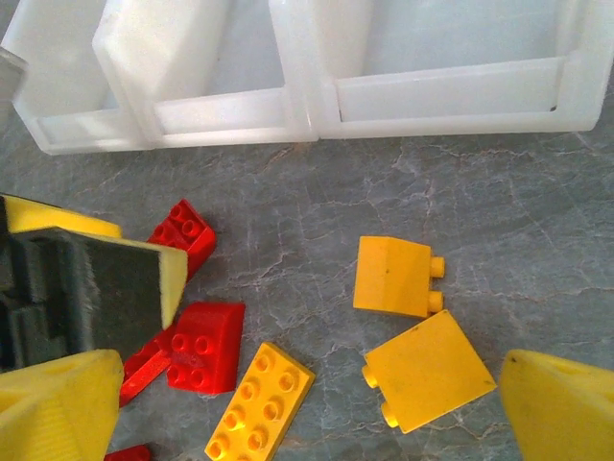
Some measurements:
**In a horizontally flipped copy of this photo, is the yellow brick near (395, 268) to the left or right of the yellow lego near (275, 383)?**
left

**Starting at the yellow brick near (395, 268) in the picture, which direction, left or right, leads horizontally to the yellow lego near (275, 383)?**
left

**After turning the picture upside down, would the yellow lego near (275, 383) end up nearer the top edge than the yellow brick near (395, 268)?**
yes

**If a horizontal line swept down the image from its top edge, which would it touch first, the yellow brick near (395, 268) or the yellow lego near (275, 383)?**
the yellow brick

